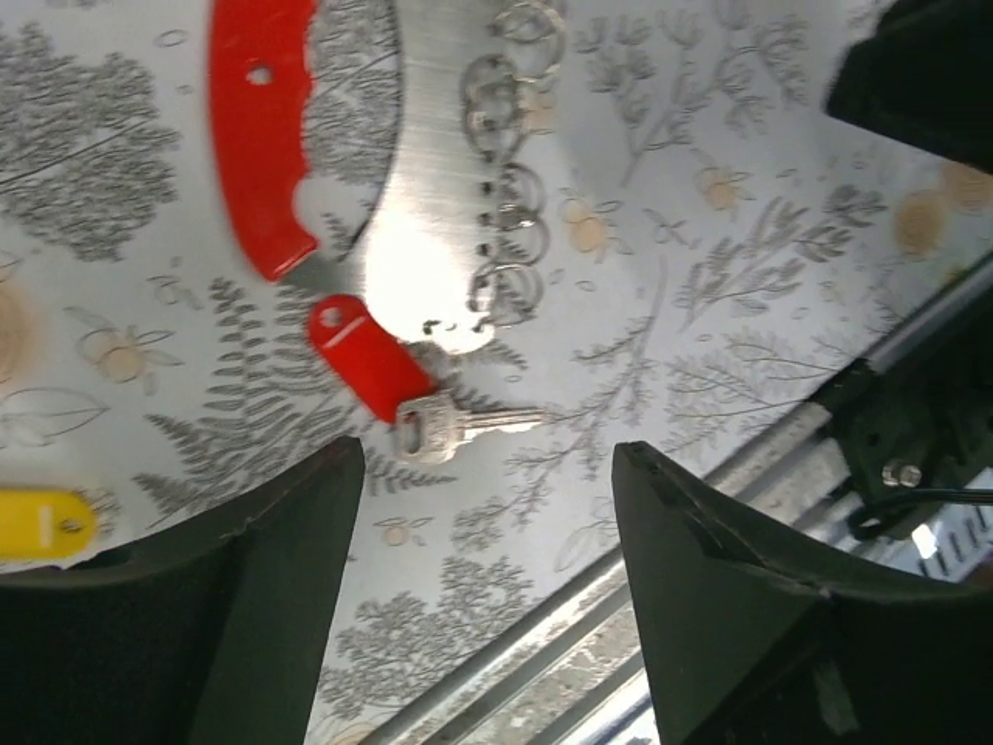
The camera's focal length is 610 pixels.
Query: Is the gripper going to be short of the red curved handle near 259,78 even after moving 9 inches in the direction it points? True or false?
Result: false
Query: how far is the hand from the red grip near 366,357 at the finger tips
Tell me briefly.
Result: Roughly 2.6 inches.
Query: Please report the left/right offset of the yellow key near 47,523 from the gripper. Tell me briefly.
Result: 4.9 inches to the left, more or less.
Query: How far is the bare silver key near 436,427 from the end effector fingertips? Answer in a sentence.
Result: I estimate 2.4 inches.
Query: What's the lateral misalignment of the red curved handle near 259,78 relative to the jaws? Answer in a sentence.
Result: I'd say 2.6 inches to the left.
